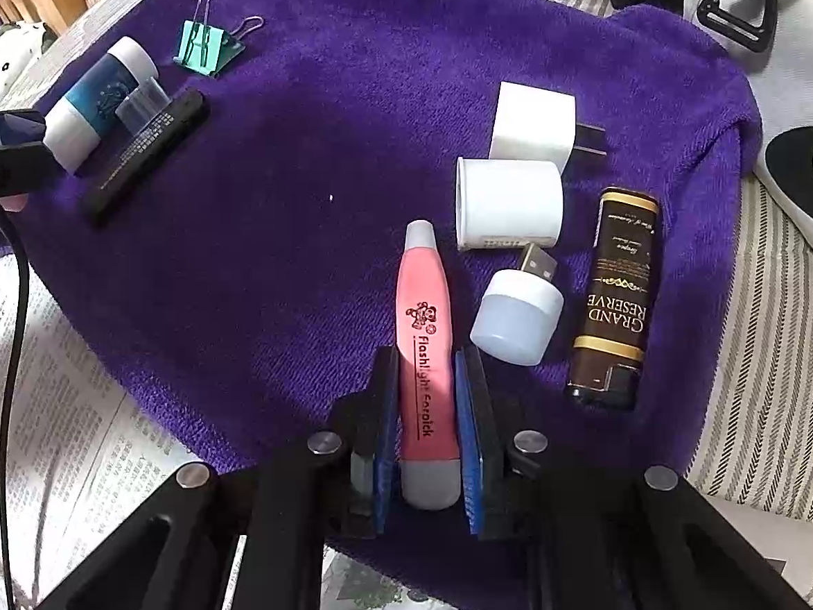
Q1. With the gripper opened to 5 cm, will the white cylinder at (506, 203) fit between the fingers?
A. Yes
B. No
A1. A

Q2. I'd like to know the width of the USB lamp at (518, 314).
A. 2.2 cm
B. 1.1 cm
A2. A

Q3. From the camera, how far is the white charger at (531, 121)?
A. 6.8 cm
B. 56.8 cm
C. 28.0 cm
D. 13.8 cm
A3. D

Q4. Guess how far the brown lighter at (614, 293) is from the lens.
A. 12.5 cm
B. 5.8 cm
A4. A

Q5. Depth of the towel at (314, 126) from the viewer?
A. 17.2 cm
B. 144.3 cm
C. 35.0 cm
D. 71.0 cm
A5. A

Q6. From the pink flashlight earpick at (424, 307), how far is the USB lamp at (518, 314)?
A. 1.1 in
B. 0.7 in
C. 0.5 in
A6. A

